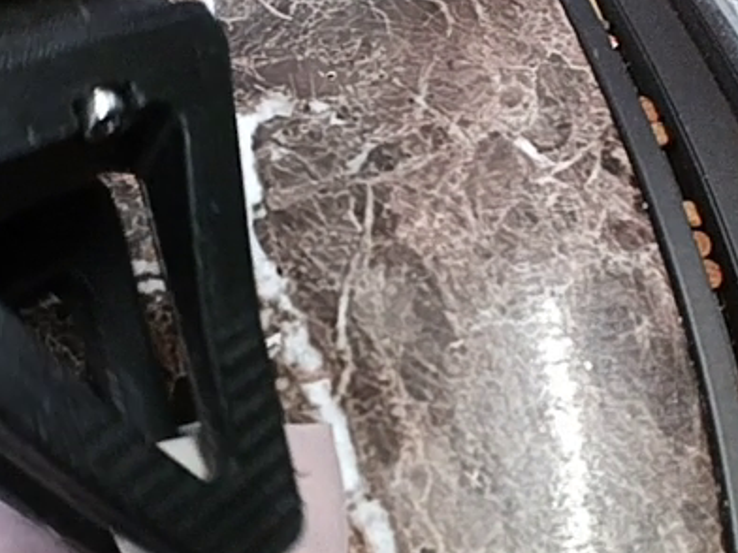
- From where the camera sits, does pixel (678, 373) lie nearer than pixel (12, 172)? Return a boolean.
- false
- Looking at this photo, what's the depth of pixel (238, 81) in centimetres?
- 17.7 cm
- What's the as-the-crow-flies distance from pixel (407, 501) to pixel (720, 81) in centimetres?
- 15.4 cm
